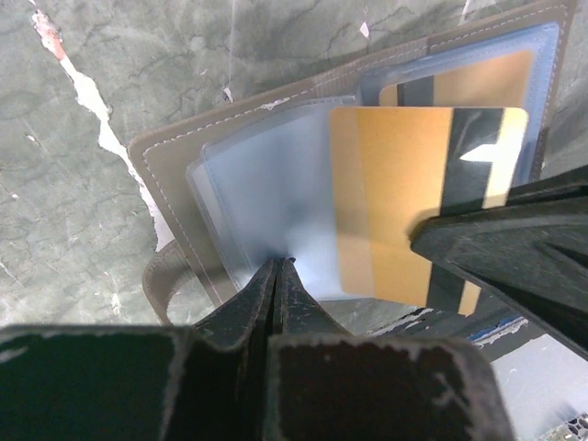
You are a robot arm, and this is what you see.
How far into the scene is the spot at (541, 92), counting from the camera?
12.6cm.

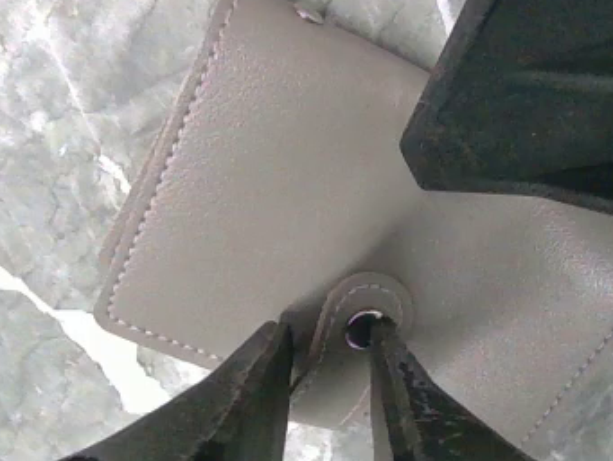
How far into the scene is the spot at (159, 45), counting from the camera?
15.0cm.

